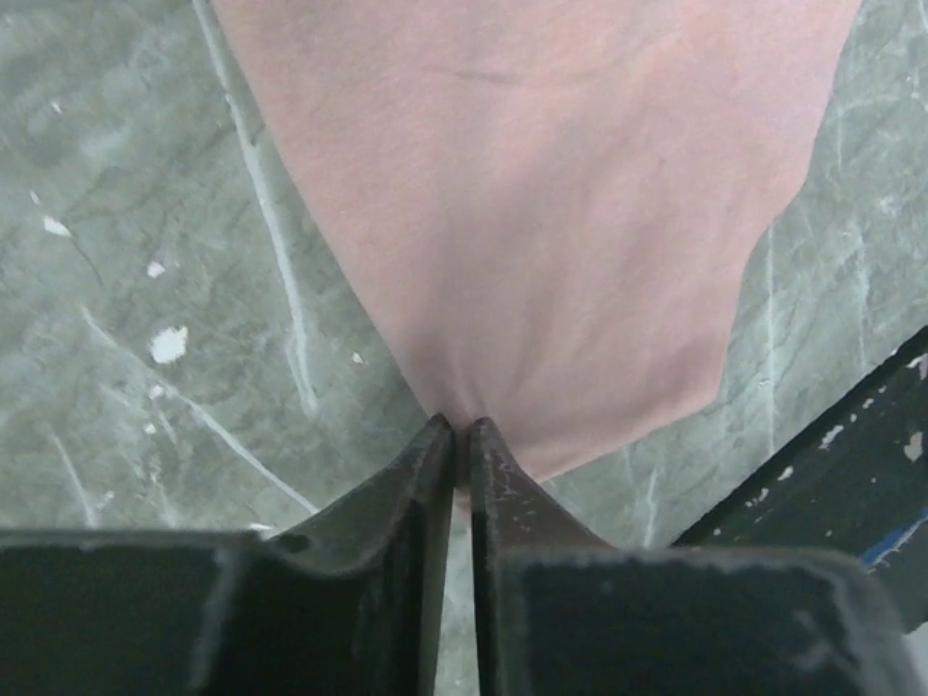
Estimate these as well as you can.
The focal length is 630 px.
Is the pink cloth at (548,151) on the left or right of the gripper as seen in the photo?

right

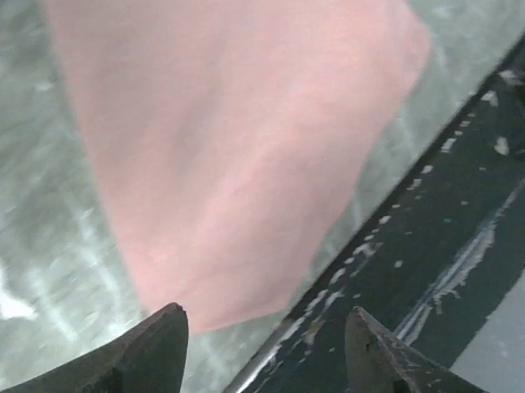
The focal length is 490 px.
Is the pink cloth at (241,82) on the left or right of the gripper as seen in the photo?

left

